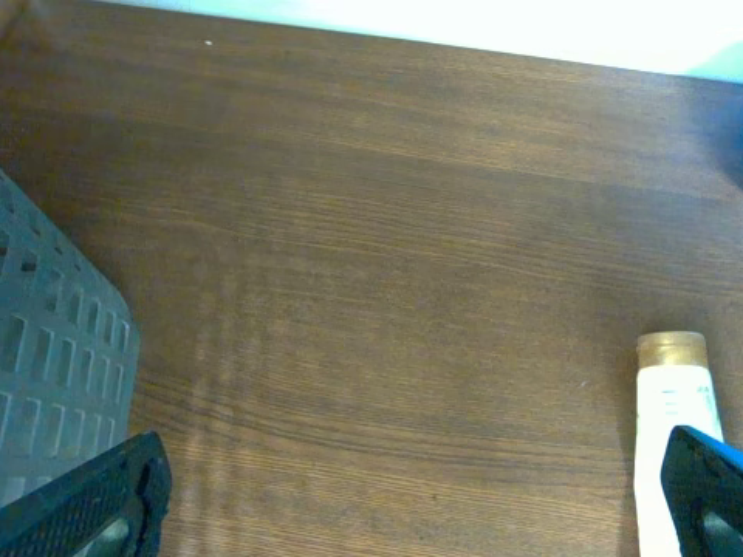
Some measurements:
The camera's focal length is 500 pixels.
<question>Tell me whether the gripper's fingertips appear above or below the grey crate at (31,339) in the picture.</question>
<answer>Below</answer>
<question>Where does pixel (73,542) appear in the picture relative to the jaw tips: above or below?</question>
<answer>Below</answer>
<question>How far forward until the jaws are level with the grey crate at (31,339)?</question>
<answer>15.2 centimeters</answer>
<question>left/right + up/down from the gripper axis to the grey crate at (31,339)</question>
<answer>Left by 20.6 centimeters, down by 7.2 centimeters</answer>
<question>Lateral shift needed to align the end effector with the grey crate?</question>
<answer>Left by 20.6 centimeters</answer>
